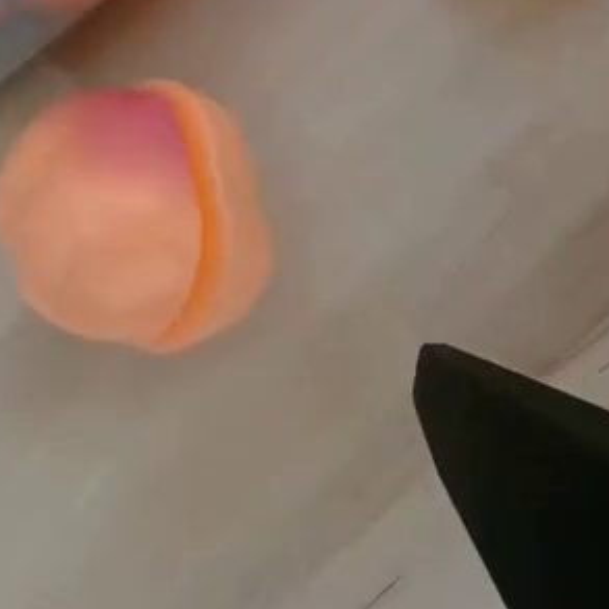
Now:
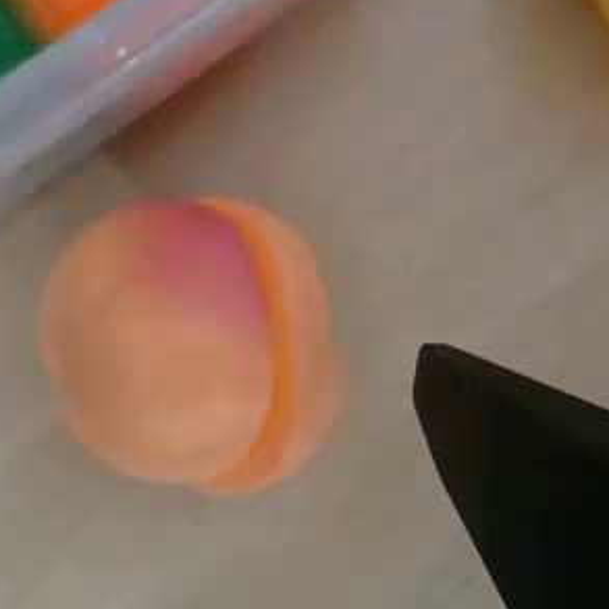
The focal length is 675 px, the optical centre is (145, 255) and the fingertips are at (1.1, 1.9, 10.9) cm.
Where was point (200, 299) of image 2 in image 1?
[133, 169]
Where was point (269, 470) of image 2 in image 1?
[204, 328]
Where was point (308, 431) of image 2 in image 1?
[239, 288]
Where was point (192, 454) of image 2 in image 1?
[132, 314]
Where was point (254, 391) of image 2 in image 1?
[185, 252]
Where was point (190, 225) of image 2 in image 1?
[126, 109]
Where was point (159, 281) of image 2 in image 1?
[96, 159]
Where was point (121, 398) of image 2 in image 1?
[67, 266]
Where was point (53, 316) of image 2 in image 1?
[6, 201]
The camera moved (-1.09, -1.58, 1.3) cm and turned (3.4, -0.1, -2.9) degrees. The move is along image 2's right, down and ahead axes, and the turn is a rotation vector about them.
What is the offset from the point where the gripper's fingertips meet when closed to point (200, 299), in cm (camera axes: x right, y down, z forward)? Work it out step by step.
Same point in image 1: (133, 169)
Lens distortion: small
Without the rotation = (133, 169) rotated by (-3.4, 0.1, 2.9) degrees = (138, 209)
Parallax in y = 209 - 299 = -90 px
Pixels from centre = 209 - 255 = -46 px
Depth = (focal length * move down - pixels from centre * move ahead) / parallax = (675 * (-1.58) - (-46) * 1.3) / (-90) = (-1066.5 - (-59.8)) / (-90) = -1006.7 / (-90) = 11.2 cm
Right of the camera = (x - centre x) * depth / focal length = (200 - 145) * 11.2 / 675 = 0.9 cm
Down from the camera = (y - centre y) * depth / focal length = (299 - 255) * 11.2 / 675 = 0.7 cm
Offset = (right, down, depth) - fingertips = (0.9, 0.7, 11.2) - (1.1, 1.9, 10.9) = (-0.2, -1.2, 0.3) cm
Between the fingers? maybe
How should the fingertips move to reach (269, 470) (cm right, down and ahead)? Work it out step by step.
Same point in image 1: (204, 328)
Lens distortion: small
Without the rotation = (204, 328) rotated by (-3.4, 0.1, 2.9) degrees = (201, 372)
Parallax in y = 372 - 470 = -98 px
Pixels from centre = 372 - 255 = 117 px
Depth = (focal length * move down - pixels from centre * move ahead) / parallax = (675 * (-1.58) - 117 * 1.3) / (-98) = (-1066.5 - 152.1) / (-98) = -1218.6 / (-98) = 12.4 cm
Right of the camera = (x - centre x) * depth / focal length = (269 - 145) * 12.4 / 675 = 2.3 cm
Down from the camera = (y - centre y) * depth / focal length = (470 - 255) * 12.4 / 675 = 3.9 cm
Offset = (right, down, depth) - fingertips = (2.3, 3.9, 12.4) - (1.1, 1.9, 10.9) = (1.2, 2.0, 1.5) cm
Between the fingers? no
